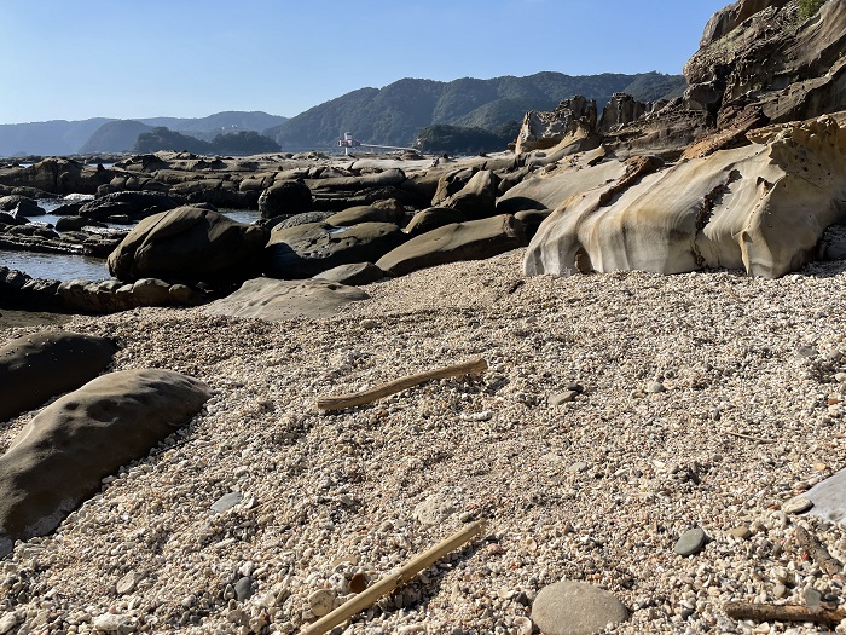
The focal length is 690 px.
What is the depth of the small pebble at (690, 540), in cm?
308.0
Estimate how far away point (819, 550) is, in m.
2.730
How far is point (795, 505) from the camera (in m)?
3.025
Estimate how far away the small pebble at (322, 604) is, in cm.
325.0
